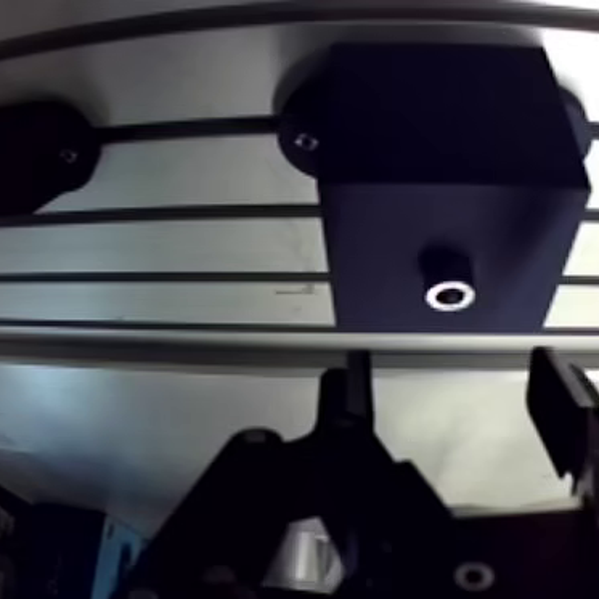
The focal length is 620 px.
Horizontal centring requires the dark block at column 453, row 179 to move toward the left.
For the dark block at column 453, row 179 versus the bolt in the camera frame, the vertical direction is up.
